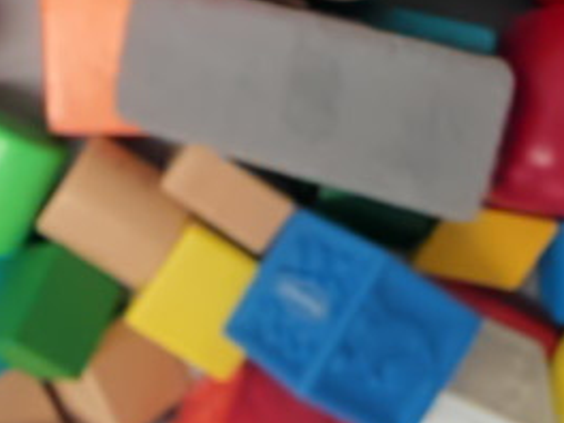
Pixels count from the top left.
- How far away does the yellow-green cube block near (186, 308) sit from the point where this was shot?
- approx. 392 mm
